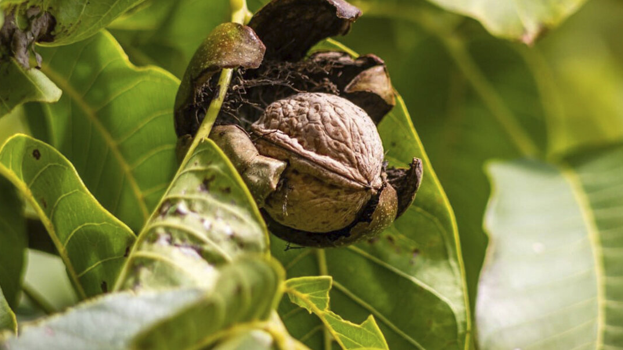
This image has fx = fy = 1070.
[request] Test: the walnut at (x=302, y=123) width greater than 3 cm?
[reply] yes
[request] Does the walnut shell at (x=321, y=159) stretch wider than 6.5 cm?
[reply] no
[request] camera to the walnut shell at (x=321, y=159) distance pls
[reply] about 26 cm
